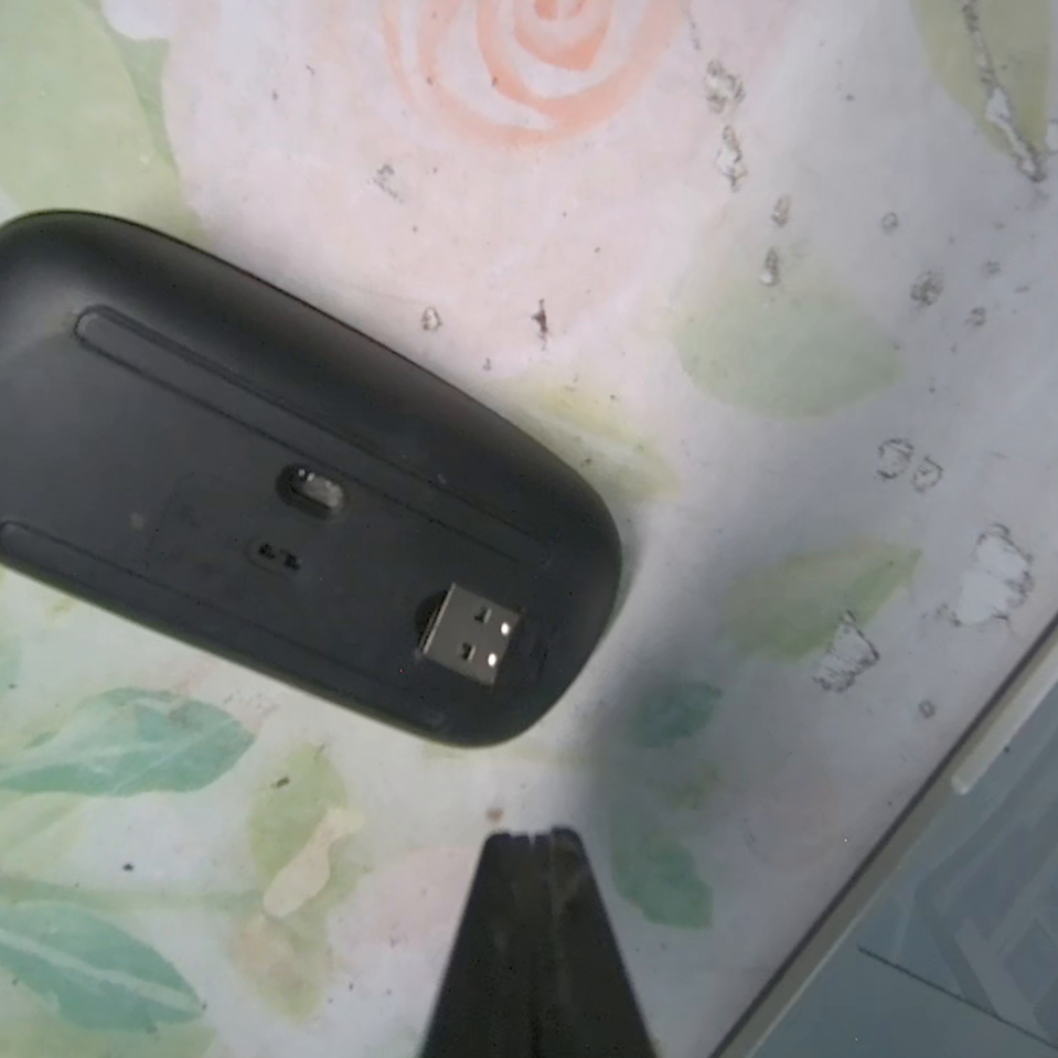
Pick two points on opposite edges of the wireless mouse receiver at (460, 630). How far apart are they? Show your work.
Real size ≈ 1.5 cm
Edges: (430, 617), (507, 651)
Apparent size = √((507 - 430)² + (651 - 617)²) = 84 px
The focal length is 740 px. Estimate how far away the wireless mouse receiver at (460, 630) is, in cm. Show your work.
Depth = focal length × real size / apparent size = 740 × 1.5 / 84 = 13.2 cm
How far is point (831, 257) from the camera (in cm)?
14.0
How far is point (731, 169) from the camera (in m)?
0.13
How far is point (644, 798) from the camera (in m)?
0.17
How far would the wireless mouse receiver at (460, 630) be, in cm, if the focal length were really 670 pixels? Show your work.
Depth = focal length × real size / apparent size = 670 × 1.5 / 84 = 12.0 cm
